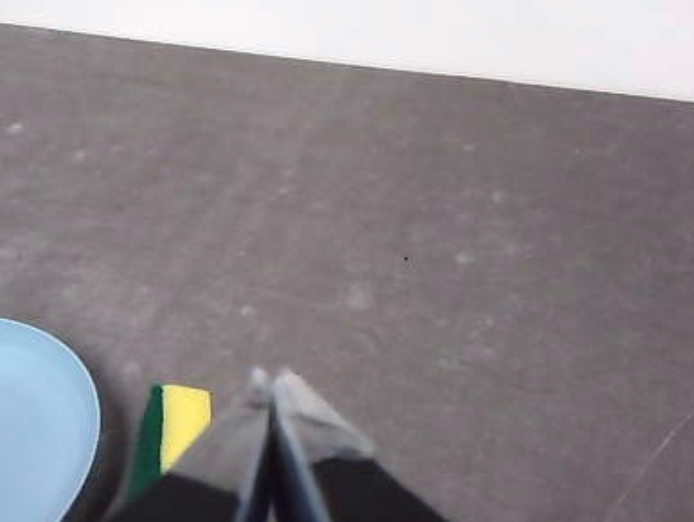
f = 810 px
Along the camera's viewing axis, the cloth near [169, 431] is 37.7 centimetres out.
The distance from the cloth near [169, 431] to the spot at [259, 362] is 13.0 centimetres.
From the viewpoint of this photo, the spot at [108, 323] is 52.2 centimetres away.
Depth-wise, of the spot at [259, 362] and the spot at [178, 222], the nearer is the spot at [259, 362].
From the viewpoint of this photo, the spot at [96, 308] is 53.2 centimetres away.
